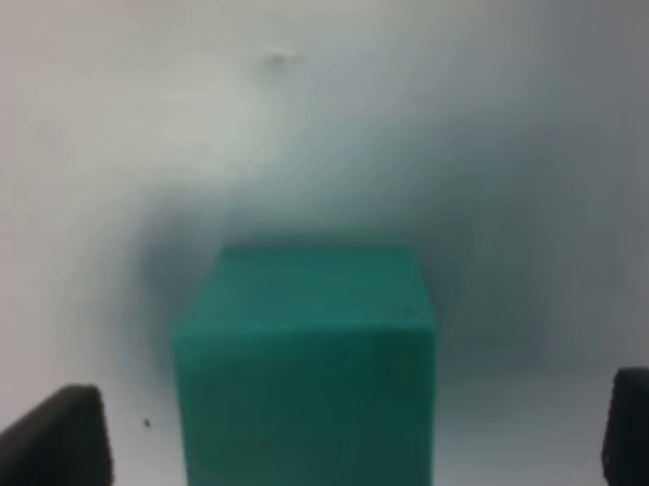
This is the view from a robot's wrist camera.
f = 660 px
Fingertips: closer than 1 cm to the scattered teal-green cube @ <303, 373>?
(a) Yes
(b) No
b
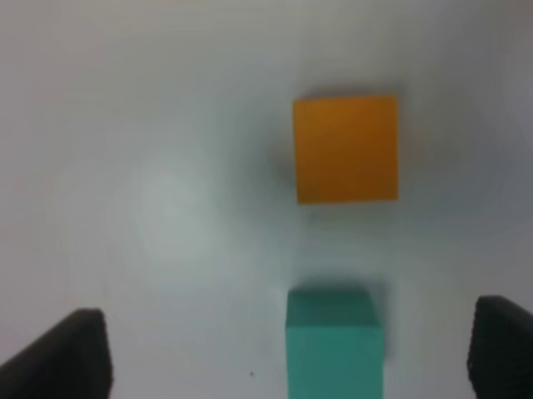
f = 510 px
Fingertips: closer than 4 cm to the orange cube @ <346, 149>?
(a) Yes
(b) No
b
